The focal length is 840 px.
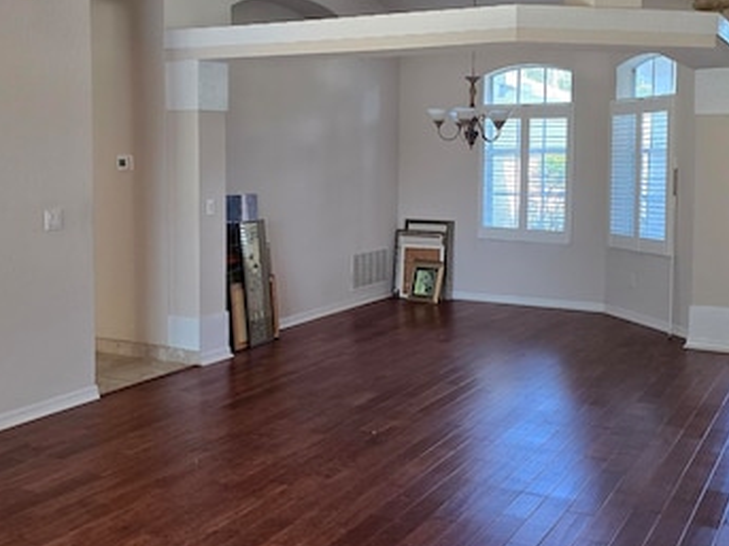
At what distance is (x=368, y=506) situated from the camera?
12.4 feet

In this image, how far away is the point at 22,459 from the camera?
4.23 m

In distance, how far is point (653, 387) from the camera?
5819 millimetres

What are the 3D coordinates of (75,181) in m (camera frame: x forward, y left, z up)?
(4.97, 1.74, 0.55)

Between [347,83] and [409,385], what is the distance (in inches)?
144

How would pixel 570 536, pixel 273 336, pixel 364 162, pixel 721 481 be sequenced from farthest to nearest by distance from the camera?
1. pixel 364 162
2. pixel 273 336
3. pixel 721 481
4. pixel 570 536

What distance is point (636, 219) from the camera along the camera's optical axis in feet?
25.8

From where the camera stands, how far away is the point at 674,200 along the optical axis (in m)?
7.37

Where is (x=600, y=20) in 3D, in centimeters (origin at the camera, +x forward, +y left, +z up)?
(472, -133, 143)

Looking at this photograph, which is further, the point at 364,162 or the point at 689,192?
the point at 364,162

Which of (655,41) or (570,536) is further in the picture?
(655,41)

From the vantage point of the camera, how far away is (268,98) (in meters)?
7.16

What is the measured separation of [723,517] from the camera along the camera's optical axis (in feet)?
12.4

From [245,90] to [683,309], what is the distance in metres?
4.12

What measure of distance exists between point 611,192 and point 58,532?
630 cm

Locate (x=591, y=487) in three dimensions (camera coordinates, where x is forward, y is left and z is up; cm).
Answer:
(407, -105, -98)

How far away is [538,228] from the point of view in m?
8.77

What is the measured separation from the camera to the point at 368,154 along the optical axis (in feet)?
28.6

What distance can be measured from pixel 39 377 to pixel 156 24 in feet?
8.52

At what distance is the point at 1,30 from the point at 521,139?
5643mm

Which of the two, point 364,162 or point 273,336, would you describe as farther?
point 364,162

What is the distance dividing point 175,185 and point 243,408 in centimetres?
180

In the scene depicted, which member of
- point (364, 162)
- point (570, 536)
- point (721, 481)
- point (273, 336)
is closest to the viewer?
point (570, 536)
